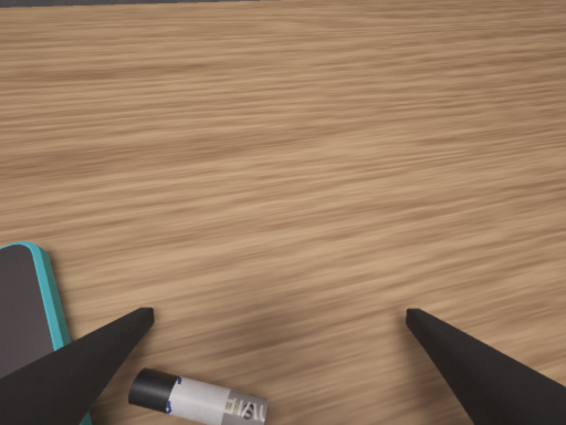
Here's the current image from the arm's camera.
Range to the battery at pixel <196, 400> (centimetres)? Estimated at 9 centimetres.
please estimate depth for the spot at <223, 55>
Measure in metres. Depth: 0.20 metres.
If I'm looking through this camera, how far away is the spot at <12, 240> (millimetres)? It's 118 millimetres away.
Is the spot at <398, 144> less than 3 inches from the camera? no
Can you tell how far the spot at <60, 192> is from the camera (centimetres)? 13 centimetres or so.
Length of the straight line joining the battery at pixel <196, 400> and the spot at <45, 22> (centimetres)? Straight line: 28 centimetres.
